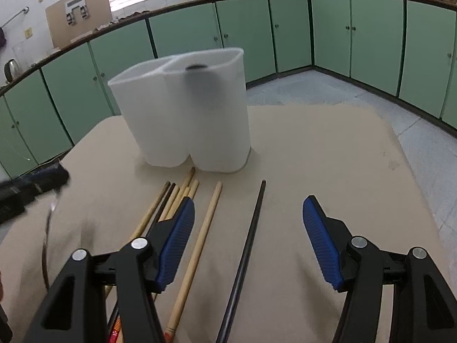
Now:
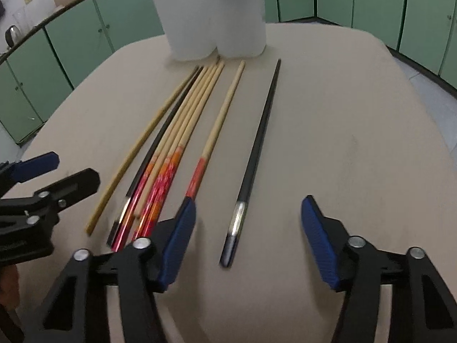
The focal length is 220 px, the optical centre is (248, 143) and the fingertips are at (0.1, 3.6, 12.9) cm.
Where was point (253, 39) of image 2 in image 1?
[231, 151]
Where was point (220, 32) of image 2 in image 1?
[191, 142]
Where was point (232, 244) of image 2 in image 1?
out of view
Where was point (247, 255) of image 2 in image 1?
out of view
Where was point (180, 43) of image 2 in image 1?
[149, 145]
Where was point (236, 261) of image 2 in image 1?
out of view
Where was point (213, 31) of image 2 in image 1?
[184, 138]
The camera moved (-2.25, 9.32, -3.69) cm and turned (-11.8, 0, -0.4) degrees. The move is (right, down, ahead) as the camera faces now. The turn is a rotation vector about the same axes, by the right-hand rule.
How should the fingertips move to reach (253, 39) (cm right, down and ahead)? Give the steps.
Same point in image 1: (231, 151)
Lens distortion: too large to triangulate
Estimated depth ≈ 25.5 cm
Right of the camera ≈ 0.6 cm
Down from the camera ≈ -13.1 cm
Offset = (right, down, depth) - fingertips = (0.6, -13.1, 25.5) - (0.1, 3.6, 12.9) = (0.5, -16.7, 12.6) cm
Is that point where the fingertips would close? no
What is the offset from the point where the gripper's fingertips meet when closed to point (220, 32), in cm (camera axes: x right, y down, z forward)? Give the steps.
Same point in image 1: (191, 142)
Lens distortion: too large to triangulate
Estimated depth ≈ 25.1 cm
Right of the camera ≈ -3.5 cm
Down from the camera ≈ -14.0 cm
Offset = (right, down, depth) - fingertips = (-3.5, -14.0, 25.1) - (0.1, 3.6, 12.9) = (-3.6, -17.6, 12.2) cm
Is that point where the fingertips would close? no
